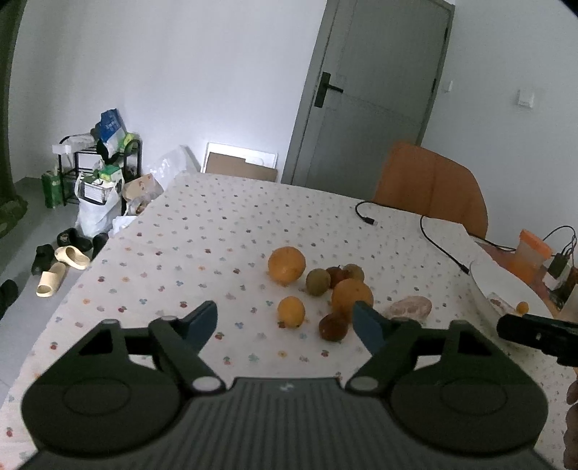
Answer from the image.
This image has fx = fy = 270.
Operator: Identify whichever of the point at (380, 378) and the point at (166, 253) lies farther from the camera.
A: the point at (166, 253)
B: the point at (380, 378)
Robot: A
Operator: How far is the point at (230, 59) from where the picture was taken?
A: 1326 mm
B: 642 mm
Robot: A
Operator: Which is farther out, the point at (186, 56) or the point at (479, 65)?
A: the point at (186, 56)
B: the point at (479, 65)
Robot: A
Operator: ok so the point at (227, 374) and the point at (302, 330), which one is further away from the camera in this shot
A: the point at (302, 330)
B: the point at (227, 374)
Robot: A
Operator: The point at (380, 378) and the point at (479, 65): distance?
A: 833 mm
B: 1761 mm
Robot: B
